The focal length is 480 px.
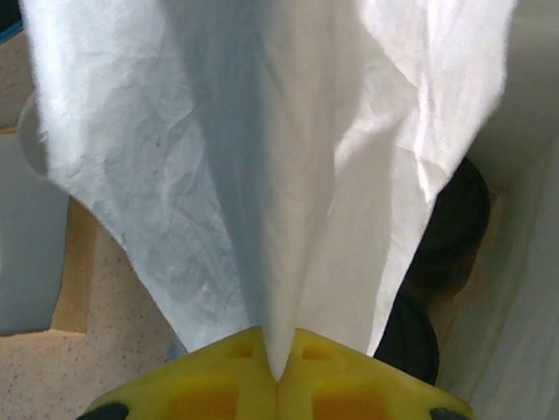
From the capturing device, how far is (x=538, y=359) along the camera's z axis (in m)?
0.208

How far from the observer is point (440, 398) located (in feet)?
0.221

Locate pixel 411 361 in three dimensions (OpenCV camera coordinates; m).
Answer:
(0.074, 0.084, 0.275)

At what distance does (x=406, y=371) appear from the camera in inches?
10.78

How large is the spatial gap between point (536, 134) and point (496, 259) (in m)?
0.095

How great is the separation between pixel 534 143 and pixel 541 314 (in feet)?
0.377

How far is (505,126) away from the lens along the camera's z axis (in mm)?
286

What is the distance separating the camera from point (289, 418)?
0.063 meters

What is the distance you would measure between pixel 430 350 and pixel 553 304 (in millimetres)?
79

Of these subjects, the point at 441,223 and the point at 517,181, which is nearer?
the point at 441,223

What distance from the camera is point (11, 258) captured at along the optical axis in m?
0.453

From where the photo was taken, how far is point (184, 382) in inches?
2.82

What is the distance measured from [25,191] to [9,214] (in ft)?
0.089

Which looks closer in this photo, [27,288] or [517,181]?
[517,181]

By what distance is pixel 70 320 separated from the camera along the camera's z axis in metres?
0.409

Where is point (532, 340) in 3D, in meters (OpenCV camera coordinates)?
(0.116, 0.059, 0.224)

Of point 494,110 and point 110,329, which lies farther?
point 110,329
